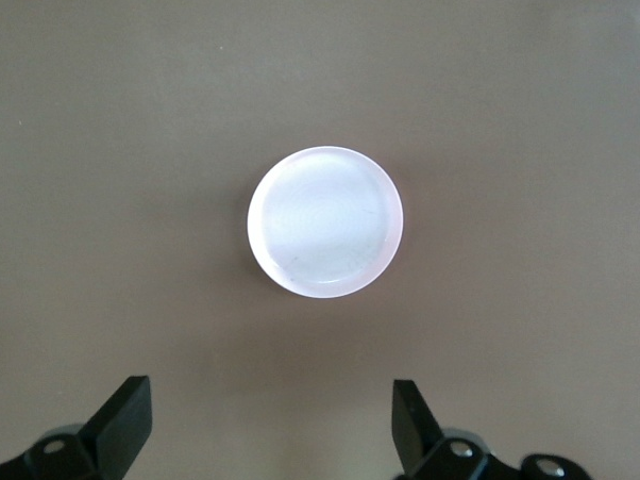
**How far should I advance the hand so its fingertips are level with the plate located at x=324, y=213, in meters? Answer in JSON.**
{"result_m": 0.345}

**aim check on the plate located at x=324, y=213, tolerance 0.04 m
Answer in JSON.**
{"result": false}

